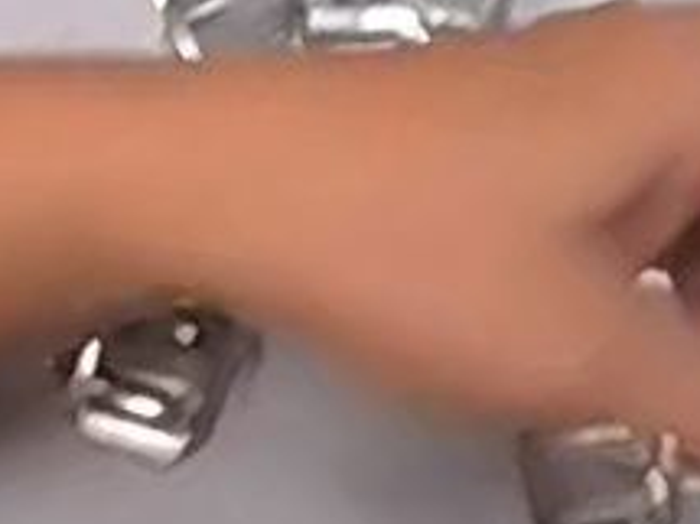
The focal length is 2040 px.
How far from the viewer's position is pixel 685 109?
292 millimetres

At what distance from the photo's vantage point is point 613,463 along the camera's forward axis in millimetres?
426

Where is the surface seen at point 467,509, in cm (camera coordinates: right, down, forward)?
(2.5, 5.2, 42.7)

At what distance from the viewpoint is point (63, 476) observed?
1.416 ft

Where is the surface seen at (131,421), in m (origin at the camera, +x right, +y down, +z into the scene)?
(-0.046, 0.034, 0.433)

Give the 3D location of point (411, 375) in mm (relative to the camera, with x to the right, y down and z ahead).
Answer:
(9, 17, 295)

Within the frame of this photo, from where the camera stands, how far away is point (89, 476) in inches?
17.00

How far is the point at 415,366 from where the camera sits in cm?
29.5

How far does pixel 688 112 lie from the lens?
0.292 m

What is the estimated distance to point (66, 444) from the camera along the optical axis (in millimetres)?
433

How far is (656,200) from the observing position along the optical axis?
295mm

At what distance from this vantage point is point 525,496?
426 millimetres
